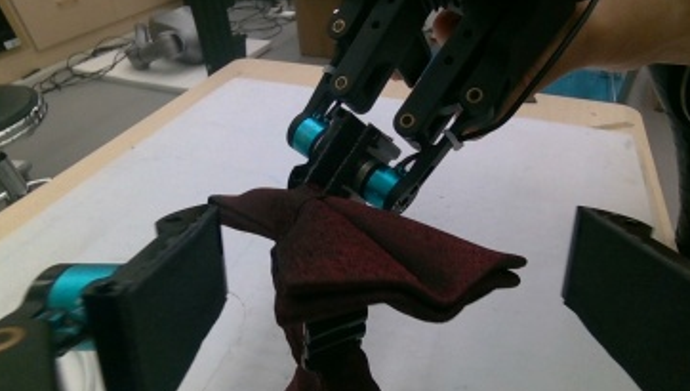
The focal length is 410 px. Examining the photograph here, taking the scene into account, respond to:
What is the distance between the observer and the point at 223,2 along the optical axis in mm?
1288

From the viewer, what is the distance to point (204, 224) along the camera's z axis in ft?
0.278

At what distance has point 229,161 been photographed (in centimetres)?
42.6

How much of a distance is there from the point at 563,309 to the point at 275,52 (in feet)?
7.934

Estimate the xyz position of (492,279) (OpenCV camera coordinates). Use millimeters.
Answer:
(33, 19, 91)

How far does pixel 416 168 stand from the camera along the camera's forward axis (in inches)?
5.56

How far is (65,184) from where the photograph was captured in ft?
1.440

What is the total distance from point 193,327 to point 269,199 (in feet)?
0.233

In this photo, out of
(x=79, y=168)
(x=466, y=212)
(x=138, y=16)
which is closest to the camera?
(x=466, y=212)

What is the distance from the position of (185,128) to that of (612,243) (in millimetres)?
473

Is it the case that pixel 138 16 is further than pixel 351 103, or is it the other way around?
pixel 138 16

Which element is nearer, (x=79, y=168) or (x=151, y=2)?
(x=79, y=168)

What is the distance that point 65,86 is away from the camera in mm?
2181

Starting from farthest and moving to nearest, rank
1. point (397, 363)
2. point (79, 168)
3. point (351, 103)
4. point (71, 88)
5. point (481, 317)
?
1. point (71, 88)
2. point (79, 168)
3. point (481, 317)
4. point (397, 363)
5. point (351, 103)

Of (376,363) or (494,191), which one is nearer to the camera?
(376,363)

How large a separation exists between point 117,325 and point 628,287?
8.8cm

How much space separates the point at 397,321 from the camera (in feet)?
0.889

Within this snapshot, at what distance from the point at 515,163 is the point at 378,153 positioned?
305 mm

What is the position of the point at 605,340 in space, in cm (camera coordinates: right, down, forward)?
(5.3, 3.0, 8.3)

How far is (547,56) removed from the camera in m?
0.133

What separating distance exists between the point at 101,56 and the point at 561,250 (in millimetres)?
2796

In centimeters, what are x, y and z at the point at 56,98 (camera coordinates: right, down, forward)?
(-145.2, -48.9, 209.1)

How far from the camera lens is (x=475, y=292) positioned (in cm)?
9.0
